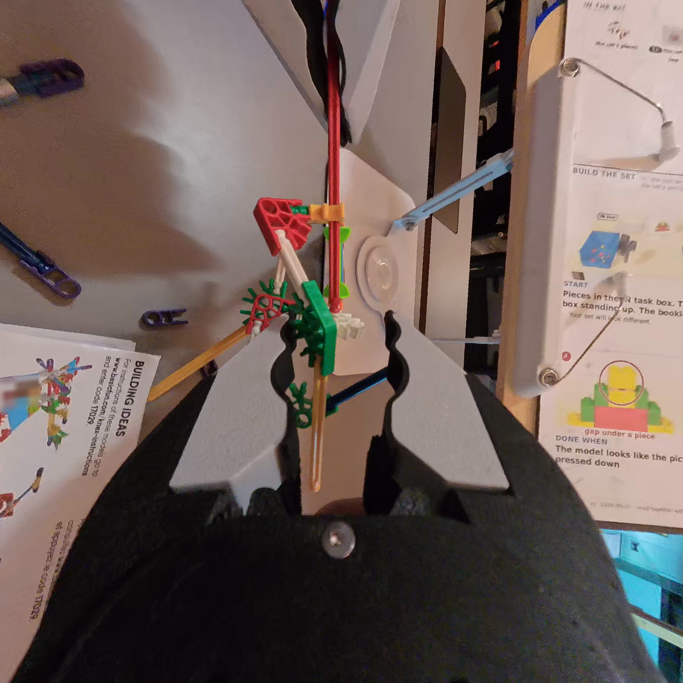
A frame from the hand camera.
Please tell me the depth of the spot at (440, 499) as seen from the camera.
I'd say 6.5cm.
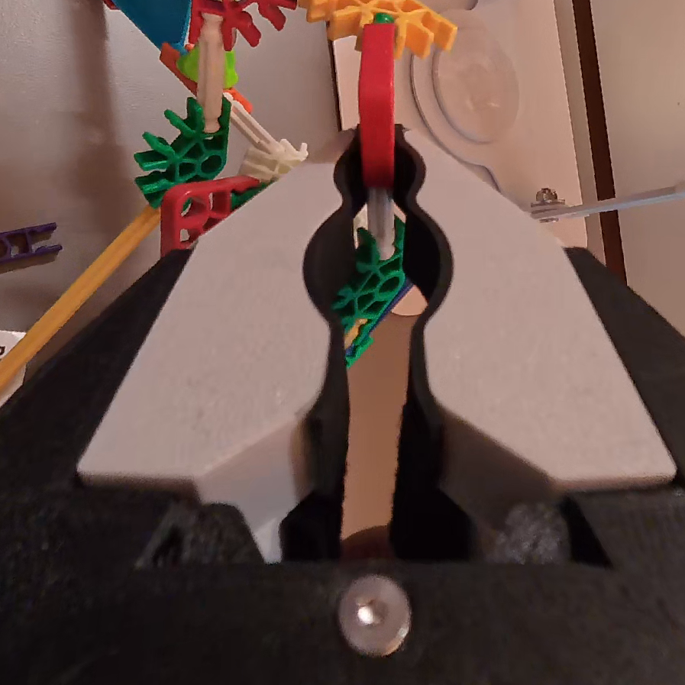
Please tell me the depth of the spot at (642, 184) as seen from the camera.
I'd say 39.8cm.
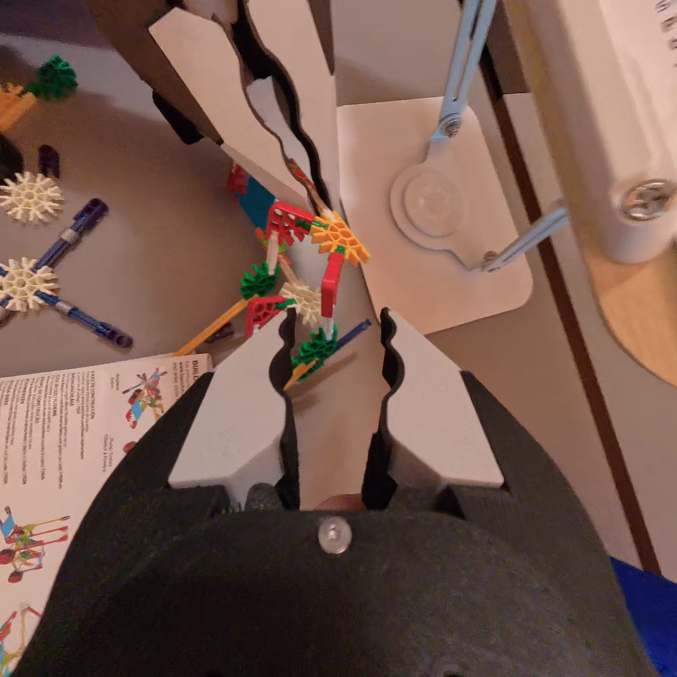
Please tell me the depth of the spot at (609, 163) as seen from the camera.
I'd say 8.7cm.
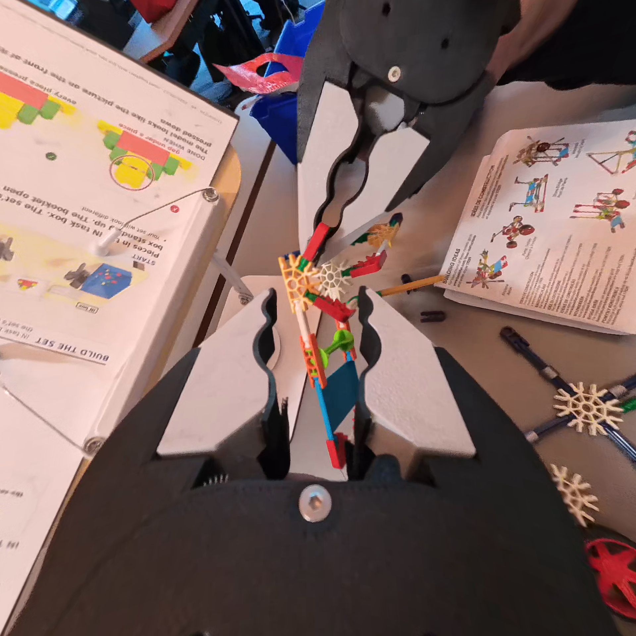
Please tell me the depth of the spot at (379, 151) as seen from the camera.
I'd say 14.8cm.
